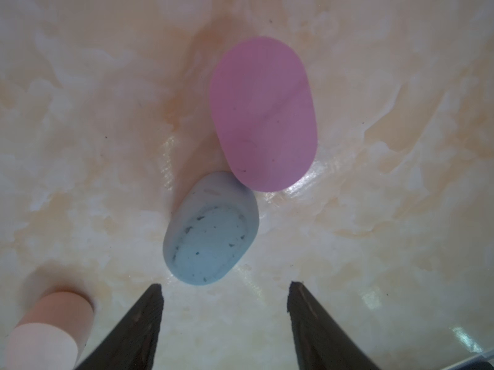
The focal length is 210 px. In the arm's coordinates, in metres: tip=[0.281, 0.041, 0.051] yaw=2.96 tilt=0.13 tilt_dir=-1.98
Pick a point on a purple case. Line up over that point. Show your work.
Purple case: at (262, 115)
Spot straight below the gripper: (224, 276)
Gap right in the picture ≈ 0.015 m
Gap up in the picture ≈ 0.074 m
Picture right, in the arm's axes = (cos(yaw), sin(yaw)) = (cos(2.96), sin(2.96)) = (-0.984, 0.181)
Picture up, in the arm's axes = (-sin(yaw), cos(yaw)) = (-0.181, -0.984)
Move = gap right × picture right + gap up × picture up = 0.015 × (-0.984, 0.181) + 0.074 × (-0.181, -0.984) = (-0.028, -0.070) m
Target = tip + move = (0.281, 0.041) + (-0.028, -0.070) = (0.253, -0.029) m
Length of the move = √((-0.028)² + (-0.070)²) = 0.075 m
Lined up before the move (within 0.02 m)? 0.075 ≥ 0.02, so no
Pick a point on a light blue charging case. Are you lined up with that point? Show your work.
Light blue charging case: at (211, 229)
Spot straight below the gripper: (224, 276)
Gap right in the picture ≈ -0.007 m
Gap up in the picture ≈ 0.026 m
Picture right, in the arm's axes = (cos(yaw), sin(yaw)) = (cos(2.96), sin(2.96)) = (-0.984, 0.181)
Picture up, in the arm's axes = (-sin(yaw), cos(yaw)) = (-0.181, -0.984)
Move = gap right × picture right + gap up × picture up = -0.007 × (-0.984, 0.181) + 0.026 × (-0.181, -0.984) = (0.002, -0.027) m
Target = tip + move = (0.281, 0.041) + (0.002, -0.027) = (0.283, 0.014) m
Length of the move = √(0.002² + (-0.027)²) = 0.027 m
Lined up (within 0.02 m)? 0.027 ≥ 0.02, so no
